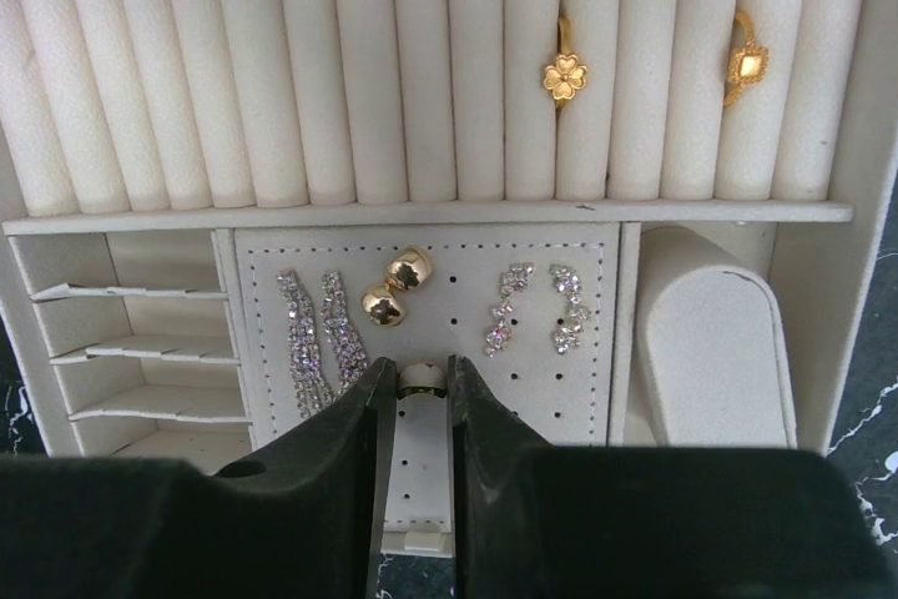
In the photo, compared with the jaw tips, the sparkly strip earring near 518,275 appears higher.
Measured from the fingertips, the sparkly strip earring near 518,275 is 4 cm away.
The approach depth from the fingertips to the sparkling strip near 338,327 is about 1 cm.
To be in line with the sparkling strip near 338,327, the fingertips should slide 2 cm left.
